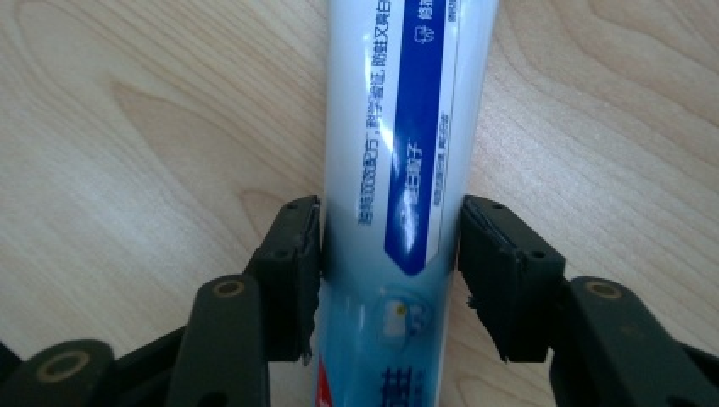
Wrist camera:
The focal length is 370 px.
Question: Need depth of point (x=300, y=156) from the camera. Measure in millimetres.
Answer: approximately 125 mm

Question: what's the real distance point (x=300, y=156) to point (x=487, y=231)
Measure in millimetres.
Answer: approximately 69 mm

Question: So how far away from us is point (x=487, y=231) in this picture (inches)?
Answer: approximately 3.2 in

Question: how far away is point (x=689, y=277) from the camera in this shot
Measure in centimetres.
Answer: approximately 12.3 cm

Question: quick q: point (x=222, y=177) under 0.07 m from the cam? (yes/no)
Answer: no

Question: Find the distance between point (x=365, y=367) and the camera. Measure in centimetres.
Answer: approximately 8.8 cm

